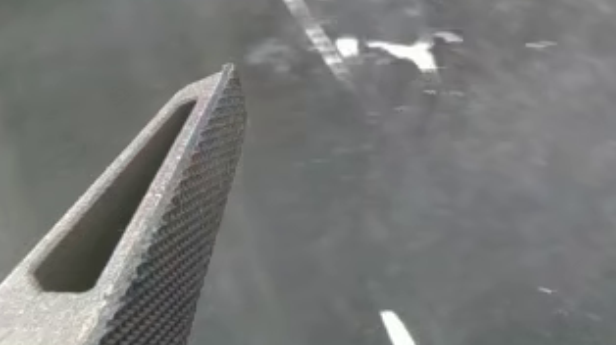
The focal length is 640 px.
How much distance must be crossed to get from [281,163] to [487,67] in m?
0.115

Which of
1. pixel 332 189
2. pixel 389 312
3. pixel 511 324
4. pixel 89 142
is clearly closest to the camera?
pixel 511 324

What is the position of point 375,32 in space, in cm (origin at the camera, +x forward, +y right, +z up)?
(33.6, 3.6, 7.5)

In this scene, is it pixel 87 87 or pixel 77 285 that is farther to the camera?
pixel 87 87

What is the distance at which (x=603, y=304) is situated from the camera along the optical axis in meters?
0.242

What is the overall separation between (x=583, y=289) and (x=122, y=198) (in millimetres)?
203

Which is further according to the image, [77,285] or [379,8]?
[379,8]

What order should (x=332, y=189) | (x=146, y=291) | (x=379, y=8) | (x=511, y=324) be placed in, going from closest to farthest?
(x=146, y=291) → (x=511, y=324) → (x=332, y=189) → (x=379, y=8)

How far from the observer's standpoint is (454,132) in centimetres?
29.7

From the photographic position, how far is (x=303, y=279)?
0.306 metres

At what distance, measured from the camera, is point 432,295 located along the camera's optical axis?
0.276 m

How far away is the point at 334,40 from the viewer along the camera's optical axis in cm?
34.5

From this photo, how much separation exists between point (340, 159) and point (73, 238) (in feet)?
0.741

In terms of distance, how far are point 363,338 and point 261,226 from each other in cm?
7.8

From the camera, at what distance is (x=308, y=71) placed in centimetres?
34.5

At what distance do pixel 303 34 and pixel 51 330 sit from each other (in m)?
0.288

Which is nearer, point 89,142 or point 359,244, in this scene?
point 359,244

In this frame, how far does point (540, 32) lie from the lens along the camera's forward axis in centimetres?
29.3

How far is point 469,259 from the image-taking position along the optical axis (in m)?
0.273

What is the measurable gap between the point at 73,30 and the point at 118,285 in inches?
15.13

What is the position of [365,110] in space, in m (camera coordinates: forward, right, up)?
(0.322, 0.030, 0.031)

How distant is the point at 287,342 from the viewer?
0.300 meters

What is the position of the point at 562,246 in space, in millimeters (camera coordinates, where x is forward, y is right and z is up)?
(257, 107, -31)
